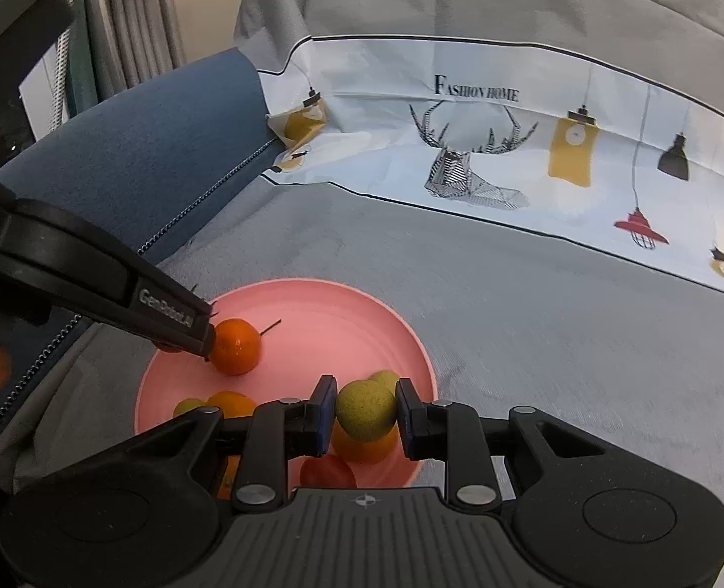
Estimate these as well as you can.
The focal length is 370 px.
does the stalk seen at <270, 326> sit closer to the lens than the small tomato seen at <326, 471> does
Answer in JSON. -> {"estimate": false}
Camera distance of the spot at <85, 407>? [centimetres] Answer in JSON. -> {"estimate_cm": 22.6}
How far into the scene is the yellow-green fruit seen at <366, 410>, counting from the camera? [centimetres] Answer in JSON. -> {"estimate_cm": 12.3}
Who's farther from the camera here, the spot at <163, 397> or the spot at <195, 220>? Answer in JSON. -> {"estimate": "spot at <195, 220>"}
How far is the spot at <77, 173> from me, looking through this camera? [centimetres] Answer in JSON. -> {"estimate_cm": 25.1}
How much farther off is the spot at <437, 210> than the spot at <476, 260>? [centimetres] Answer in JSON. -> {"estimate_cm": 6.0}
